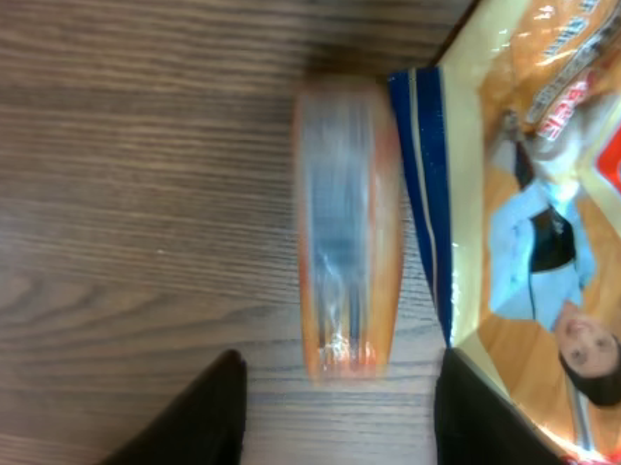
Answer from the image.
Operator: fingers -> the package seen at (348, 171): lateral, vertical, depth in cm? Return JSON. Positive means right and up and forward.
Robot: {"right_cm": 0.4, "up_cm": 3.3, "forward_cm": 3.2}
